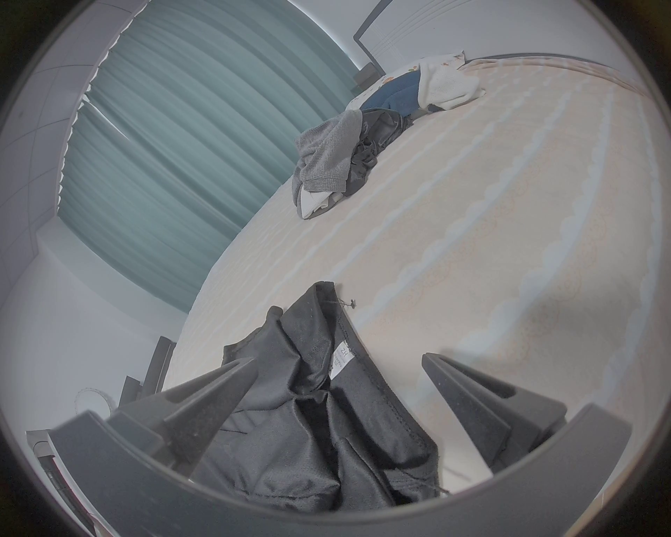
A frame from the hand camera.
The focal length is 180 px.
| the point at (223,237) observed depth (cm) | 160.6 |
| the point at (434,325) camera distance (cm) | 11.2 |
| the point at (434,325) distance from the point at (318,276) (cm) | 15.5 |
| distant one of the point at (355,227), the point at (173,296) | point at (173,296) |
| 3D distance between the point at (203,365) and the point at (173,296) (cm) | 233.3 |
